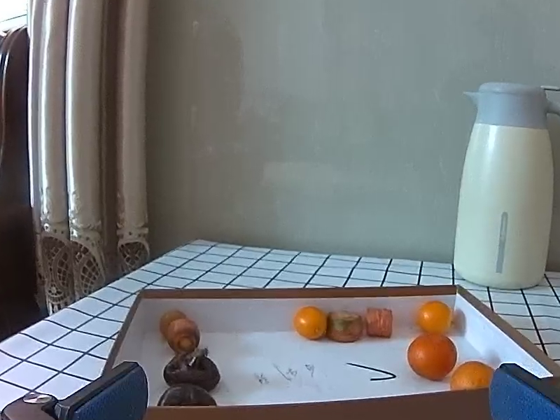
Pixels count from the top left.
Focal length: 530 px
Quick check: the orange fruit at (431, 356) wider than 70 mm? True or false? false
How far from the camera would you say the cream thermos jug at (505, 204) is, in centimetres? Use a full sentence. In this image, the depth of the cream thermos jug at (505, 204) is roughly 65.3 cm.
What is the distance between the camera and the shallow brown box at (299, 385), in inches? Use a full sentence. The distance from the camera to the shallow brown box at (299, 385) is 16.7 in.
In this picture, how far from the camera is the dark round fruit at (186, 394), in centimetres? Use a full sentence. Relative to the camera, the dark round fruit at (186, 394) sits at a depth of 34.3 cm.
